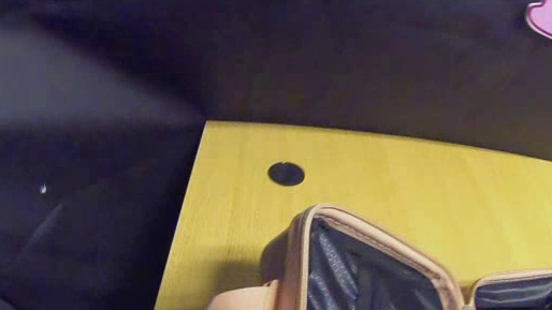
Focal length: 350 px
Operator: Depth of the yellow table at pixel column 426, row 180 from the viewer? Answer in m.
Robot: 0.516
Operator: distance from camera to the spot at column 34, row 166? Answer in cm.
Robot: 38.1
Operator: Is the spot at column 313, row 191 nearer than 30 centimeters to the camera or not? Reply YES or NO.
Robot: NO.
